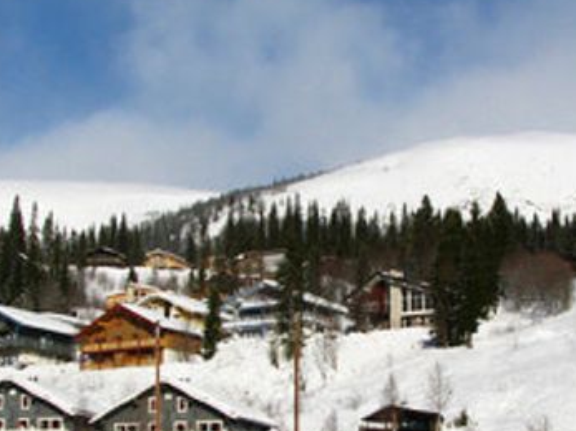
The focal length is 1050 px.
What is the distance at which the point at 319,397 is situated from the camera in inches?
2963

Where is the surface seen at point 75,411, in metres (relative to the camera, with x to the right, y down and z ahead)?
(-14.55, 13.56, 73.09)

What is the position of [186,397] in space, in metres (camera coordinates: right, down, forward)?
(-6.51, 11.78, 68.24)

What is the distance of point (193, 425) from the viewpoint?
223ft

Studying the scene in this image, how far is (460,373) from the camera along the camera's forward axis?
73030mm

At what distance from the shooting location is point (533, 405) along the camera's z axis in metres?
62.4

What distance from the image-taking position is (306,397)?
76.5 metres

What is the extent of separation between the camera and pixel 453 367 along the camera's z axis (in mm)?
75604

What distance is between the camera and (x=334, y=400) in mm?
72803

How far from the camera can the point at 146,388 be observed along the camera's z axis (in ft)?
223

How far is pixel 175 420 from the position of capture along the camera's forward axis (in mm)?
68703

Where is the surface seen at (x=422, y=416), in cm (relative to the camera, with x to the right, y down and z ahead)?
(818, 1227, 6311)
